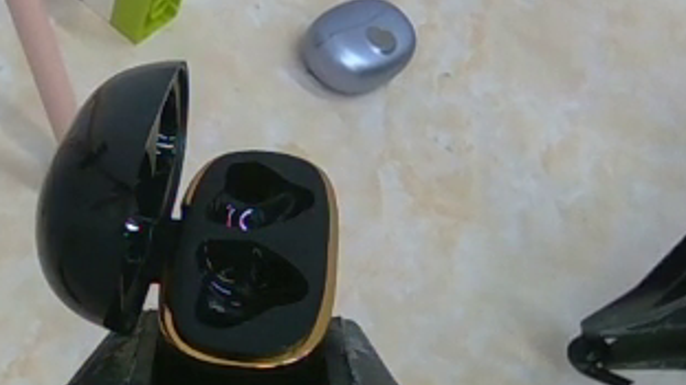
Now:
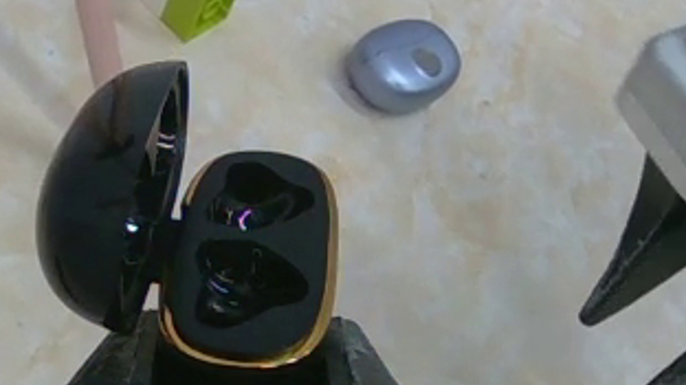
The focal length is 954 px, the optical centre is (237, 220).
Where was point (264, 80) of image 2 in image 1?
[220, 73]
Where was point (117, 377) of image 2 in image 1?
on the gripper
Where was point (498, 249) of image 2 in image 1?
[469, 220]
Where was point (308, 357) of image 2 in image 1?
on the gripper
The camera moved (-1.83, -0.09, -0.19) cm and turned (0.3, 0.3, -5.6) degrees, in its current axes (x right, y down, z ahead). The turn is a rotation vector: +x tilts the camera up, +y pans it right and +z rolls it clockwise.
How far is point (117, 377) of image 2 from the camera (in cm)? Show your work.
Same point in image 1: it moves with the camera, so can't triangulate
Depth ≈ 11.3 cm
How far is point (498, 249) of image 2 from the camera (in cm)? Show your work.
Same point in image 1: (469, 220)
Lens distortion: small
Without the rotation = (469, 220) rotated by (-0.3, -0.3, 5.6) degrees = (462, 247)
Shift in x = 462 - 498 = -36 px
Pixels from centre = 462 - 237 = 225 px
Depth = (focal length * move right - pixels from centre * move ahead) / shift = (954 * (-1.83) - 225 * (-0.19)) / (-36) = (-1745.82 - (-42.75)) / (-36) = -1703.07 / (-36) = 47.3 cm
